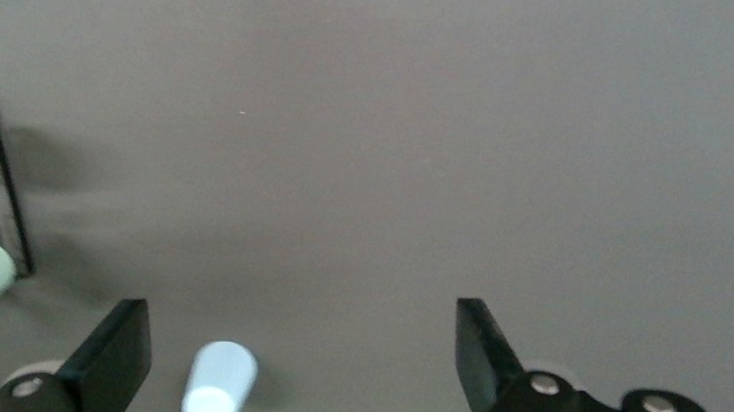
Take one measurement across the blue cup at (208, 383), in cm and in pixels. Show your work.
Actual size ≈ 7.8 cm
Edge pixels: (187, 375), (248, 398)
Apparent size = √((248 - 187)² + (398 - 375)²) = 65 px
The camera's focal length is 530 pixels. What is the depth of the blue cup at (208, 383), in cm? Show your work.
Depth = focal length · actual size / apparent size = 530 · 7.8 / 65 = 63.6 cm
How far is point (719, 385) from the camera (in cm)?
66.7
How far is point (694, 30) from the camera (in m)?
0.602
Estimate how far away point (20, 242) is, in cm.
64.6
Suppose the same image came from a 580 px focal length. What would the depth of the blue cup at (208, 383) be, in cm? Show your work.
Depth = focal length · actual size / apparent size = 580 · 7.8 / 65 = 69.6 cm
